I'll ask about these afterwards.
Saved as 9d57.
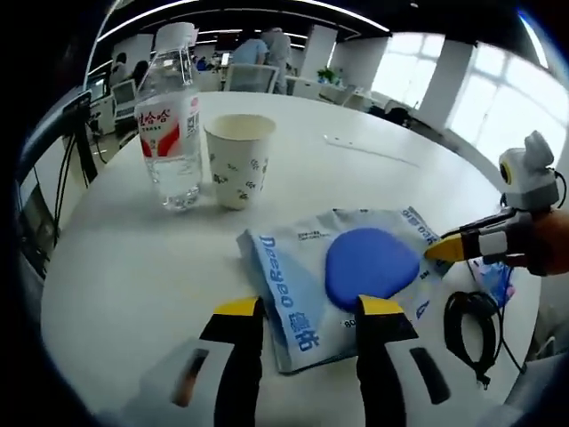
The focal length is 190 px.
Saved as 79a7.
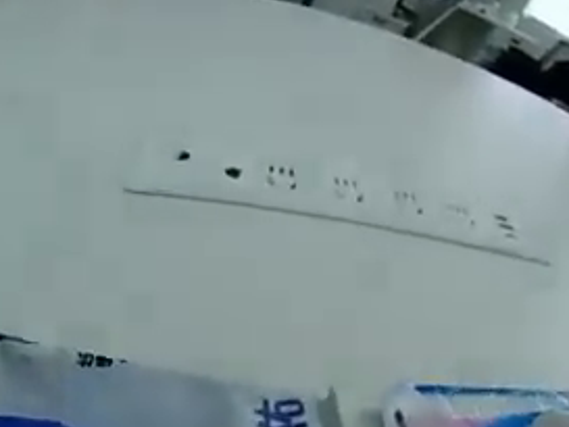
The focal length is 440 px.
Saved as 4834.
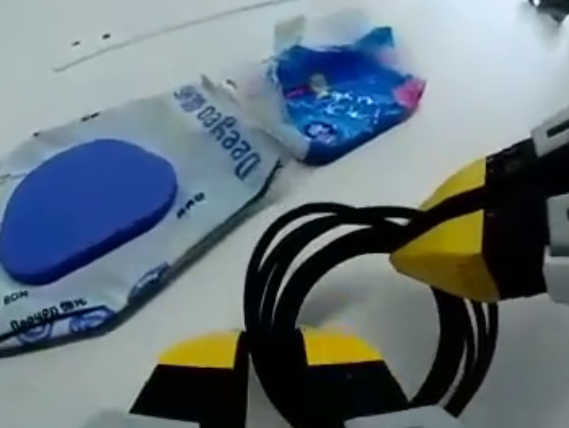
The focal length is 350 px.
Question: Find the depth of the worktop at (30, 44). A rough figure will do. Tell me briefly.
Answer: 0.27 m.

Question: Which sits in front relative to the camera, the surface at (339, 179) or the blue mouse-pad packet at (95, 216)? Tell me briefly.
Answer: Looks like the blue mouse-pad packet at (95, 216).

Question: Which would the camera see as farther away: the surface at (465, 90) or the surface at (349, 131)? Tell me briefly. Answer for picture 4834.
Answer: Farther: the surface at (465, 90)

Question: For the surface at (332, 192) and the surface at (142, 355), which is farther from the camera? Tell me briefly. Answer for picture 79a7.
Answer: The farther one is the surface at (332, 192).

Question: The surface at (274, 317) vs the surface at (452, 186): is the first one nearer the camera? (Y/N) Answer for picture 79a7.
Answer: Y.

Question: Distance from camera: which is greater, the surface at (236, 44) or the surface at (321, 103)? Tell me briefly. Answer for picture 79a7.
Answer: That would be the surface at (236, 44).

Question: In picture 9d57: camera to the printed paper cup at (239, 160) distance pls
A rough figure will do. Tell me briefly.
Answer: Its depth is about 0.14 m.

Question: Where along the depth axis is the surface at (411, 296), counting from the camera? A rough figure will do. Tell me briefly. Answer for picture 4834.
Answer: 0.17 m.

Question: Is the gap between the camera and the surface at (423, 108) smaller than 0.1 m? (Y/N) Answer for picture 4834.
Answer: N.

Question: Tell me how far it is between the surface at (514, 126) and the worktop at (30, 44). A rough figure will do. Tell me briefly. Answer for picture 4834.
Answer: Approximately 0.51 m.

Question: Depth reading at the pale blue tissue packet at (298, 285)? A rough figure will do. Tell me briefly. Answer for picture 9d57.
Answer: Estimated at 0.13 m.

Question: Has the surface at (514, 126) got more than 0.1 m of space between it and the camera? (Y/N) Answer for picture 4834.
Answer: Y.

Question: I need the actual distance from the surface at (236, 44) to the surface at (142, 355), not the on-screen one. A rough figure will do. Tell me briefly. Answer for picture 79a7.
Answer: Somewhere around 0.38 m.

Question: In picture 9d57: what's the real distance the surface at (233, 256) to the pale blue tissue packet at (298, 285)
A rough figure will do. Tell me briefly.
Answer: That's roughly 0.06 m.

